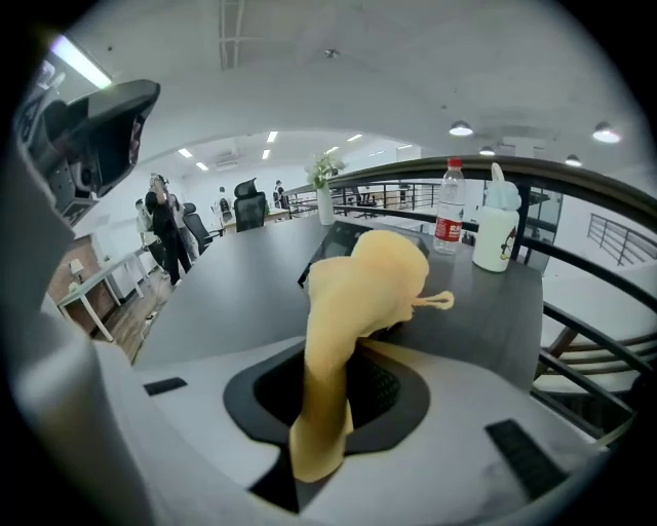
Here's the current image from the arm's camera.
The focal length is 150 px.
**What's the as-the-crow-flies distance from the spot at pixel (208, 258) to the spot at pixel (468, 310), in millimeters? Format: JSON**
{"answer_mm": 790}

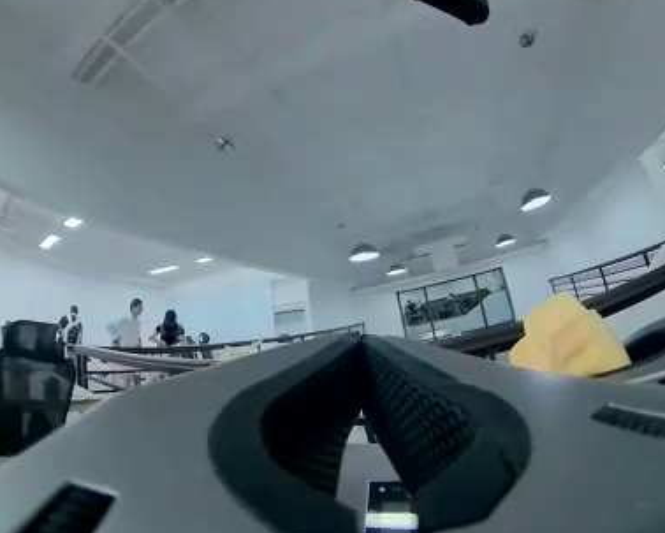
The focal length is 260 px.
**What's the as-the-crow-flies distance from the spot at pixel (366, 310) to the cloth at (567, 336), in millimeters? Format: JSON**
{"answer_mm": 6891}

